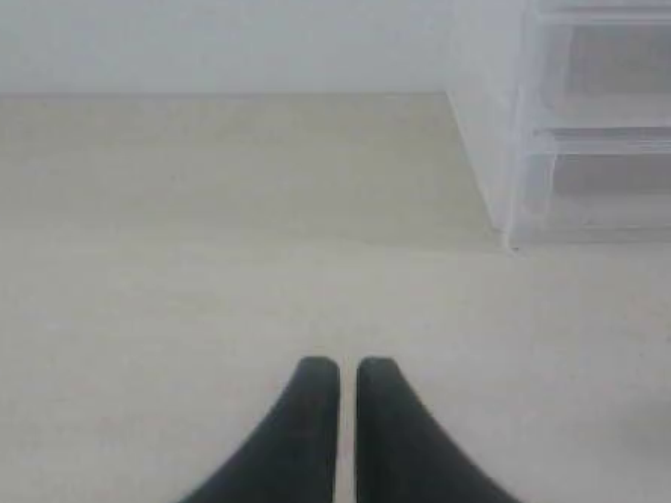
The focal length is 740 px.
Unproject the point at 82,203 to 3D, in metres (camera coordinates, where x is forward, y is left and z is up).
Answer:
(0.523, 0.175, 0.034)

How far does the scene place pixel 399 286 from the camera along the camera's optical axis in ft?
1.420

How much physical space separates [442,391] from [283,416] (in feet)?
0.908

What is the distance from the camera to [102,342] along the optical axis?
1.317 feet

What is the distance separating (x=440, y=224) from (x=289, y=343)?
14.7 centimetres

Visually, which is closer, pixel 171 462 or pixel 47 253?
pixel 171 462

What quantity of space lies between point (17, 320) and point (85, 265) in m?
0.056

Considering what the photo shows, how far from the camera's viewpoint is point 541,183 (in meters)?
0.440

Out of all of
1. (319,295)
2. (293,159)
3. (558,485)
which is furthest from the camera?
(293,159)

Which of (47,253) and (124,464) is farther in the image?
(47,253)

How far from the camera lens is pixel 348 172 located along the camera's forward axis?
54.7 centimetres

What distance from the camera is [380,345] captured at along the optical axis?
39.1 cm

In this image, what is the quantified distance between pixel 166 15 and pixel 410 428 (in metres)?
0.603

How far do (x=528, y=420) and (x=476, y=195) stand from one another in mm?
206

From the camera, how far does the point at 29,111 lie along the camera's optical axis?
0.657m

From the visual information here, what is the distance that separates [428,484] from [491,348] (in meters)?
0.319

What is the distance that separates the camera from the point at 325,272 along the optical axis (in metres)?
0.446

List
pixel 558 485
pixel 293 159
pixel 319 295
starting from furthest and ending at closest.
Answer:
pixel 293 159 → pixel 319 295 → pixel 558 485

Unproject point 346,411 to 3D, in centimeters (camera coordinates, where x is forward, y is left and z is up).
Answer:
(9.5, -0.1, -2.0)

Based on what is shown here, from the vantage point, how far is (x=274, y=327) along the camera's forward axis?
1.333 ft

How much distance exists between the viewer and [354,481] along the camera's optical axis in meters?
0.078

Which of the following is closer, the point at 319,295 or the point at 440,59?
the point at 319,295

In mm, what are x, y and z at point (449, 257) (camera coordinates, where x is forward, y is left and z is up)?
(454, -70, -4)
